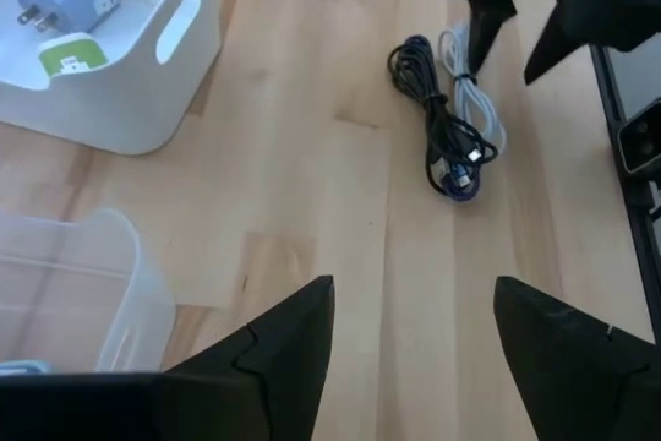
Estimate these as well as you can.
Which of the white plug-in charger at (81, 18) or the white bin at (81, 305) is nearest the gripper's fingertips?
white bin
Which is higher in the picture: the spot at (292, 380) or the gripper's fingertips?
the gripper's fingertips
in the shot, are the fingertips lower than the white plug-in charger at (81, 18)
yes
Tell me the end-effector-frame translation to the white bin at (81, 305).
17.3 cm to the left, 5.8 cm down, 8.8 cm forward
